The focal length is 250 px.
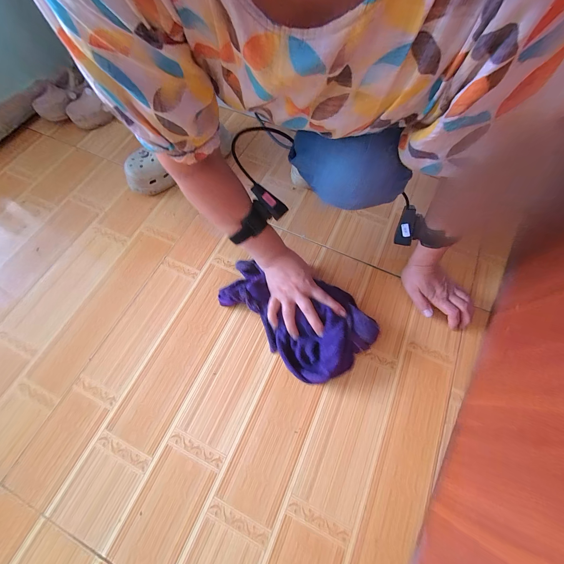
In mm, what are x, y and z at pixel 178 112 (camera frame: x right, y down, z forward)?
(-103, -169, 247)

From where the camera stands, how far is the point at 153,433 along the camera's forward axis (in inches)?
16.06

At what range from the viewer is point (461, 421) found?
1.345 feet

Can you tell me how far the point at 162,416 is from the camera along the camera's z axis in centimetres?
41.7

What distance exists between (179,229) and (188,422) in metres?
0.39

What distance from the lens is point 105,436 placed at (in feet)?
1.33

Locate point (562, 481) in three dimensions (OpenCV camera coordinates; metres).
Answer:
(0.279, 0.198, 0.247)

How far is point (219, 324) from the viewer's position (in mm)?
479

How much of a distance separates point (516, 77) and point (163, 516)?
2.028ft

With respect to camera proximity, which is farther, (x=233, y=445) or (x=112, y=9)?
(x=233, y=445)

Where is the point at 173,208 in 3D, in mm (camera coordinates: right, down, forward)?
(-256, -173, 588)

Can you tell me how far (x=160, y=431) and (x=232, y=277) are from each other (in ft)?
0.97

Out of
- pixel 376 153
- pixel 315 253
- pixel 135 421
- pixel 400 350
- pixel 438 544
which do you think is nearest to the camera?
pixel 376 153

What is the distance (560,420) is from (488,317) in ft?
0.81

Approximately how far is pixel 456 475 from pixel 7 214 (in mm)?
1034

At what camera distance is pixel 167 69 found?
215mm

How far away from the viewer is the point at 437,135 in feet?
0.70

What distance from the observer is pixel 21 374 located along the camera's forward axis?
43.9cm

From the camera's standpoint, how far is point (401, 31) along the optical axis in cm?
17.0

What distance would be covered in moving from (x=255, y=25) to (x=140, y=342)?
478 mm

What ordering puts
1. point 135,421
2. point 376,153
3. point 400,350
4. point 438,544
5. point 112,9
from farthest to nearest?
point 400,350 > point 135,421 > point 438,544 > point 376,153 > point 112,9

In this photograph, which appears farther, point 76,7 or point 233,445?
point 233,445

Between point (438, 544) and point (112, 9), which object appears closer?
point (112, 9)
